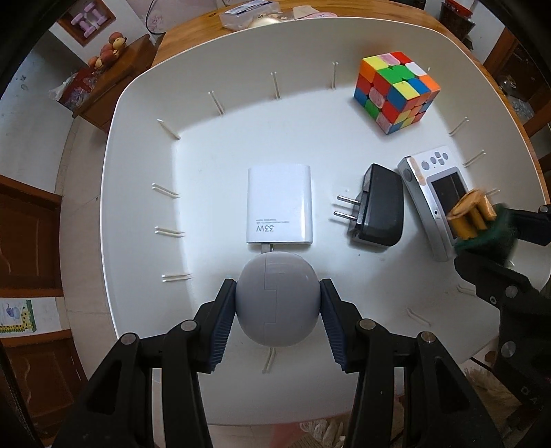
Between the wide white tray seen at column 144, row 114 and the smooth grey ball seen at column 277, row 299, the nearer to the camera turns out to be the smooth grey ball.
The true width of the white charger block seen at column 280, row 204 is 0.044 m.
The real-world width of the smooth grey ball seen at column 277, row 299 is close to 0.044 m.
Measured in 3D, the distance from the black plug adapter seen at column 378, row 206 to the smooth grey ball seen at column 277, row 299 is 0.093 m.
